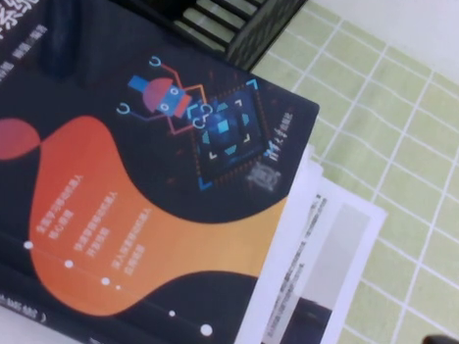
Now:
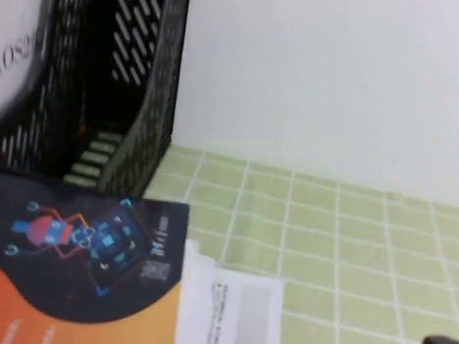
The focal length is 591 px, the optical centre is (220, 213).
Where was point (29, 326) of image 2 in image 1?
[125, 204]
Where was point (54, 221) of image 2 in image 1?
[173, 86]
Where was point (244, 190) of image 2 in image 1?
[372, 79]
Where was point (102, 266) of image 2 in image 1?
[210, 155]
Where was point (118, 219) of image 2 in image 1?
[239, 102]
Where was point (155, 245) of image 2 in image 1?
[271, 146]
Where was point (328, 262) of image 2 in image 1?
[434, 190]
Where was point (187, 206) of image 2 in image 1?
[317, 105]
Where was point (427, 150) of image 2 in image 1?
out of view
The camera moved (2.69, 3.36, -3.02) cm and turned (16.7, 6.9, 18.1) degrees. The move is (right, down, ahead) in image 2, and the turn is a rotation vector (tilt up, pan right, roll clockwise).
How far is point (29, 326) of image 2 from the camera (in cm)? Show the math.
In image 1: (125, 204)
Lens distortion: small
Without the rotation = (125, 204) rotated by (-16.7, -6.9, -18.1) degrees = (75, 425)
Disparity in y = 425 - 326 = 99 px
Pixels from centre = 425 - 213 = 212 px
Depth = (focal length * move down - pixels from centre * move ahead) / disparity = (591 * 3.36 - 212 * (-3.02)) / 99 = (1985.76 - (-640.24)) / 99 = 2626 / 99 = 26.5 cm
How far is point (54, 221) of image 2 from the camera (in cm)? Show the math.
In image 1: (173, 86)
Lens distortion: small
Without the rotation = (173, 86) rotated by (-16.7, -6.9, -18.1) degrees = (92, 289)
Disparity in y = 289 - 221 = 68 px
Pixels from centre = 289 - 213 = 76 px
Depth = (focal length * move down - pixels from centre * move ahead) / disparity = (591 * 3.36 - 76 * (-3.02)) / 68 = (1985.76 - (-229.52)) / 68 = 2215.28 / 68 = 32.6 cm
